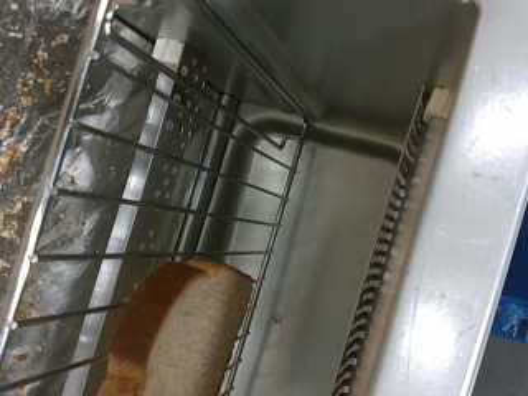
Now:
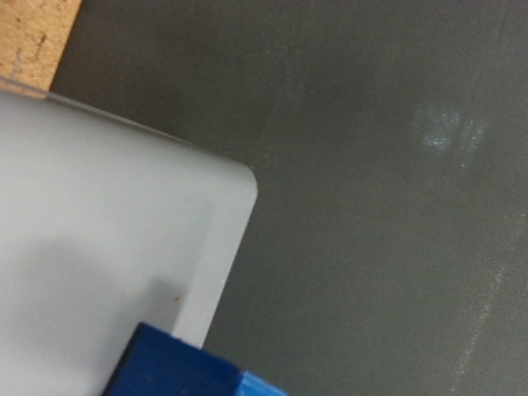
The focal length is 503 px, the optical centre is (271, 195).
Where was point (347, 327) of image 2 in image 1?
out of view
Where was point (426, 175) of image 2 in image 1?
out of view
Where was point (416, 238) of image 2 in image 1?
out of view
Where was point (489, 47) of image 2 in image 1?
out of view
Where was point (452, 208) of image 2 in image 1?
out of view
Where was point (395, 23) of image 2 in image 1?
out of view
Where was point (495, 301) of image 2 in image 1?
out of view
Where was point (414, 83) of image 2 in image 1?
out of view
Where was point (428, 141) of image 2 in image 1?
out of view
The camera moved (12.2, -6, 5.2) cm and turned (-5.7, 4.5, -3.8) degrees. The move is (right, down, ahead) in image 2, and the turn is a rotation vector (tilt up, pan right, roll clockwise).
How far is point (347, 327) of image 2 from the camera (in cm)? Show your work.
In image 1: out of view, so can't triangulate
Depth ≈ 38.2 cm
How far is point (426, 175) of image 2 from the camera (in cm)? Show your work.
In image 1: out of view, so can't triangulate
Depth ≈ 37.3 cm
